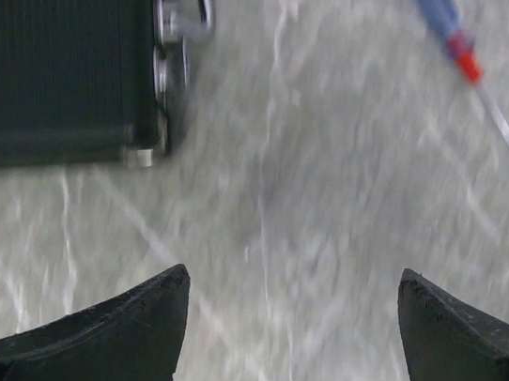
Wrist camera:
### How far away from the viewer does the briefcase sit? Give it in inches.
around 9.6in

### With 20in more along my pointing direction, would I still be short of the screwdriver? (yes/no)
no

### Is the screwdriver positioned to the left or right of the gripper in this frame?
right

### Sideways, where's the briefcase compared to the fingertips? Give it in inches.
left: 6.0in

